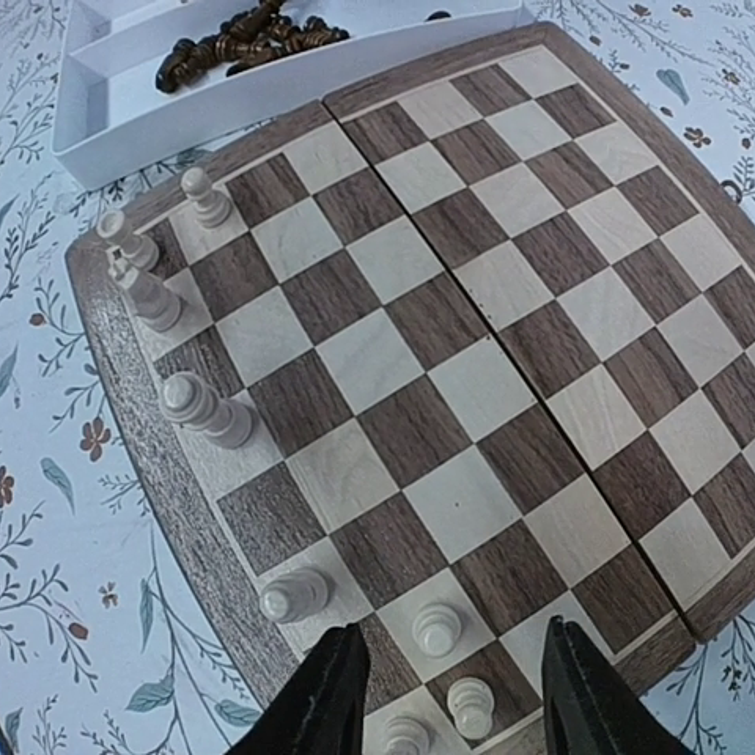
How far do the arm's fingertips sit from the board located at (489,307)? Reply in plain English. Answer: 13.3 cm away.
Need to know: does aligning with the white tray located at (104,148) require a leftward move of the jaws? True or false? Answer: true
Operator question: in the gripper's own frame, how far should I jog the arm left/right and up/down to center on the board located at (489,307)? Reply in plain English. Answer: The alignment correction needed for the board located at (489,307) in the gripper frame is 1.6 cm to the right and 2.4 cm up.
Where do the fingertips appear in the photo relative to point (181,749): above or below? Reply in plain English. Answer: The fingertips appear above point (181,749) in the photo.
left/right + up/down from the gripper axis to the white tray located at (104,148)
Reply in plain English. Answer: You'd move 17.3 cm to the left and 9.8 cm up.
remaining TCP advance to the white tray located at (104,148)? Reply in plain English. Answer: Approximately 18.4 cm.
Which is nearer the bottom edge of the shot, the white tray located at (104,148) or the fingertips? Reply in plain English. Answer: The fingertips are nearer the bottom of the shot than the white tray located at (104,148).
